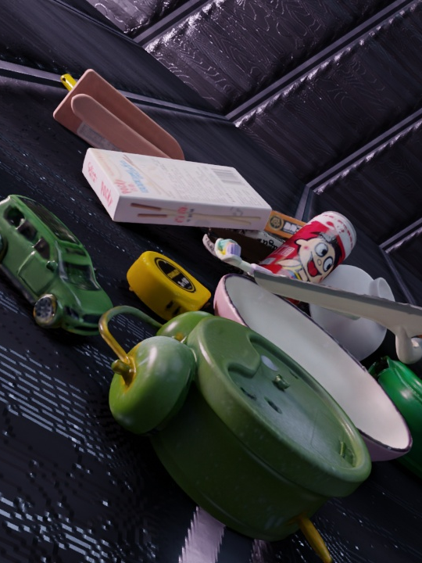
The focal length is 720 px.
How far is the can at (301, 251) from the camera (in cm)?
69.8
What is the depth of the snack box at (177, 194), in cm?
65.9
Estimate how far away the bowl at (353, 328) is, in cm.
75.0
